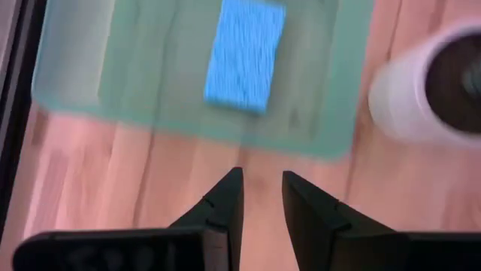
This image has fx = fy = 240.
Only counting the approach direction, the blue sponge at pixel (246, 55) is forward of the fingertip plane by 14.6 centimeters.
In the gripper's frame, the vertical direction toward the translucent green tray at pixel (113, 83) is up.
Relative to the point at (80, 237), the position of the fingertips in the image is higher.
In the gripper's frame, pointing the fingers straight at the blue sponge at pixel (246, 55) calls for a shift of 0.7 centimeters left and 5.0 centimeters up.
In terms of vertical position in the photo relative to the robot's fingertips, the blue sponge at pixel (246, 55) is further up.
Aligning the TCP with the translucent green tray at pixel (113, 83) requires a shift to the left.
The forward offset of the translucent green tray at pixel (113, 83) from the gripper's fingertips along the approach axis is 15.3 centimeters.
